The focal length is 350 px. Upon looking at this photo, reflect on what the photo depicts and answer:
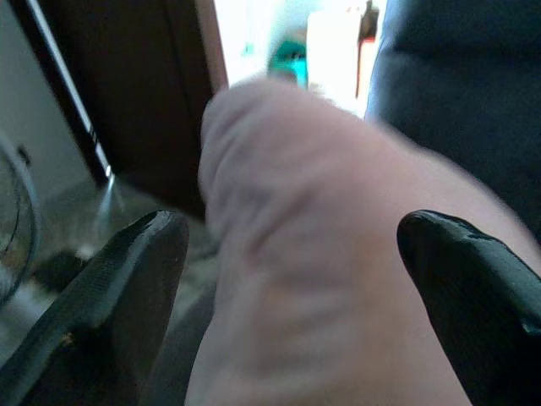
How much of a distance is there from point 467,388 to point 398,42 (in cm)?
57.7

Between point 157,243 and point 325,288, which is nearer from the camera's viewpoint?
point 157,243

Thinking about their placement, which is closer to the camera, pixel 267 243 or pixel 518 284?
pixel 518 284

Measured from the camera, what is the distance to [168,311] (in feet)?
0.288

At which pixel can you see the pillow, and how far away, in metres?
(320, 279), 0.133 metres

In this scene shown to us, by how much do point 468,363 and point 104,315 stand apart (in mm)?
73

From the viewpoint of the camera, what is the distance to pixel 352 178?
0.148 meters

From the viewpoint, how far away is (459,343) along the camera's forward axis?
0.073 m

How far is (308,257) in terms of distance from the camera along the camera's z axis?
138 millimetres

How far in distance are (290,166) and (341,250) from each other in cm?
5.3

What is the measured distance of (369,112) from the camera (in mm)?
601

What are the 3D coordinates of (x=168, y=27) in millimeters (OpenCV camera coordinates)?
(-268, -456, 871)

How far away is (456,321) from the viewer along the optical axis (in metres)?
0.074

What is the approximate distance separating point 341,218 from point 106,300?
0.310 feet

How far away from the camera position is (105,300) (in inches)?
2.39

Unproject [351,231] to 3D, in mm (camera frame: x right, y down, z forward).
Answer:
(31, 11, 130)

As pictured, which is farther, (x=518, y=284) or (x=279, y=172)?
(x=279, y=172)

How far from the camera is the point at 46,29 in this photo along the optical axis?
3.899ft
